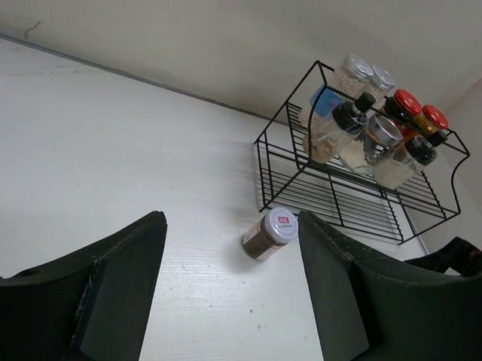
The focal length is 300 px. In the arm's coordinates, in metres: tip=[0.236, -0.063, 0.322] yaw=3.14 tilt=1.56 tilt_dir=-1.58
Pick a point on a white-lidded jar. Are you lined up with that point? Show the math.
White-lidded jar: at (276, 229)
Spot straight below the gripper: (126, 336)
Error right in the image ≈ 0.178 m
Error up in the image ≈ 0.155 m
Image right, in the arm's axes = (cos(yaw), sin(yaw)) = (cos(3.14), sin(3.14)) = (-1.000, 0.002)
Image up, in the arm's axes = (-sin(yaw), cos(yaw)) = (-0.002, -1.000)
Move = error right · image right + error up · image up = 0.178 · (-1.000, 0.002) + 0.155 · (-0.002, -1.000) = (-0.178, -0.155) m
Target = tip + move = (0.236, -0.063) + (-0.178, -0.155) = (0.058, -0.218) m
Length of the move = √((-0.178)² + (-0.155)²) = 0.236 m
Lined up (within 0.02 m)? 0.236 ≥ 0.02, so no
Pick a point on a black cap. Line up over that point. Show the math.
Black cap: at (365, 101)
Spot straight below the gripper: (126, 336)
Error right in the image ≈ 0.241 m
Error up in the image ≈ 0.302 m
Image right, in the arm's axes = (cos(yaw), sin(yaw)) = (cos(3.14), sin(3.14)) = (-1.000, 0.002)
Image up, in the arm's axes = (-sin(yaw), cos(yaw)) = (-0.002, -1.000)
Move = error right · image right + error up · image up = 0.241 · (-1.000, 0.002) + 0.302 · (-0.002, -1.000) = (-0.242, -0.302) m
Target = tip + move = (0.236, -0.063) + (-0.242, -0.302) = (-0.006, -0.365) m
Length of the move = √((-0.242)² + (-0.302)²) = 0.387 m
Already lined up (within 0.02 m)? 0.387 ≥ 0.02, so no
